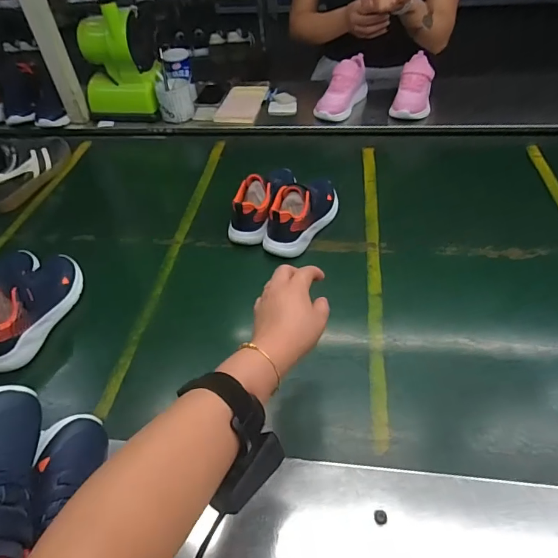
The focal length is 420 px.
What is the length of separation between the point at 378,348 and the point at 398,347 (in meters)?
0.032

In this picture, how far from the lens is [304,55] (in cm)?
173.4

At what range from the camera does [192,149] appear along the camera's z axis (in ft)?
3.674

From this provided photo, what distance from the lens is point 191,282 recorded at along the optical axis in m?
0.737

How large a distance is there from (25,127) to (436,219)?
1.062m

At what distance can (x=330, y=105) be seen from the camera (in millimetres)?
943

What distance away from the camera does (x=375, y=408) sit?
20.24 inches

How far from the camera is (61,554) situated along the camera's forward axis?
0.211 metres

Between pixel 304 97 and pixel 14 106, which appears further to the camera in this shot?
pixel 14 106

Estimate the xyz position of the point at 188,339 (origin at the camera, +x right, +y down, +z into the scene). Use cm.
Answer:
(-16.0, 10.6, 73.2)

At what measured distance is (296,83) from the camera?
1192mm

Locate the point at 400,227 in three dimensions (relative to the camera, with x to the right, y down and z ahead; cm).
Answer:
(28.2, -12.0, 97.0)

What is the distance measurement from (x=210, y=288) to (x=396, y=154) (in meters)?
0.599

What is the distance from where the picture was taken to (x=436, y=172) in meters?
0.966

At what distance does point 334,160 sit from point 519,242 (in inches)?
19.58

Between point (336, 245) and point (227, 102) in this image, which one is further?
point (227, 102)

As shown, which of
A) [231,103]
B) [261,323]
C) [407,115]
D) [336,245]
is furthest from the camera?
[231,103]

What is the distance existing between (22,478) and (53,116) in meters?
0.959

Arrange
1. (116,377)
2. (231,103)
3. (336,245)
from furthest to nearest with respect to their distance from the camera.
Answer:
(231,103)
(336,245)
(116,377)

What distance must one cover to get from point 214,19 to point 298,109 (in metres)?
0.914

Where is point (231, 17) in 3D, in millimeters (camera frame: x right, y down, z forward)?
(-187, -1040, 1655)

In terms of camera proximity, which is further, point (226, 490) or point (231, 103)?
point (231, 103)

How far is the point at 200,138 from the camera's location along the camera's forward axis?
1.111 metres
